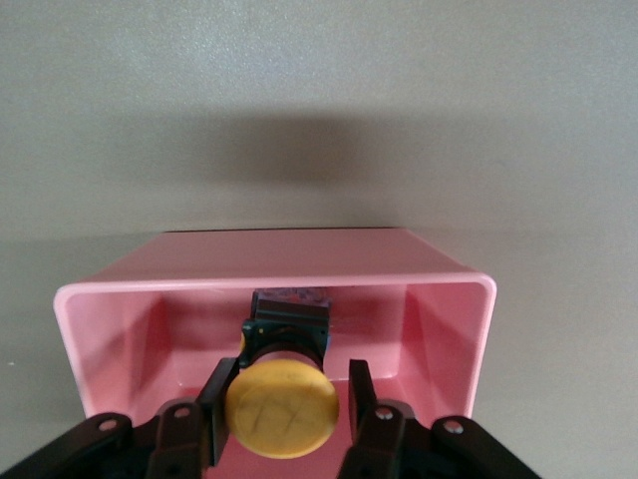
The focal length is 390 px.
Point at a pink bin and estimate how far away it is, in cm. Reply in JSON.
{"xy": [150, 324], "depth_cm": 18.0}
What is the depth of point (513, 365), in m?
0.24
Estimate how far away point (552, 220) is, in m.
0.20
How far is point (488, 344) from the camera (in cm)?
22.8
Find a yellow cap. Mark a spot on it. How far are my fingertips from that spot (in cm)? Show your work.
Where the fingertips would meet: pixel (296, 381), depth ≈ 16.4 cm
Yellow cap: pixel (282, 403), depth ≈ 12.3 cm
Forward = object depth − fingertip depth = 12.3 − 16.4 = -4.1 cm
Right of the fingertips ≈ -0.2 cm
Down from the fingertips ≈ -0.8 cm
Total distance = √(forward² + right² + down²) = √((-4.1)² + (-0.2)² + (-0.8)²) = 4.2 cm
